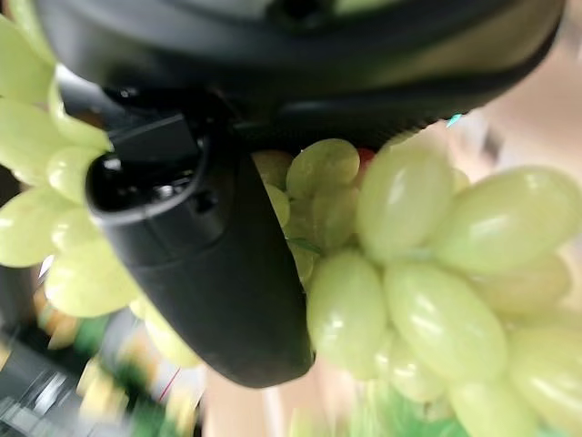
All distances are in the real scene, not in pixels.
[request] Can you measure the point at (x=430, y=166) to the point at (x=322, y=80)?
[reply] Roughly 3.6 centimeters.
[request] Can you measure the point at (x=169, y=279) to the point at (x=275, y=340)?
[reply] Roughly 3.6 centimeters.
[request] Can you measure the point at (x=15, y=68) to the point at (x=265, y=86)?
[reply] Roughly 7.6 centimeters.
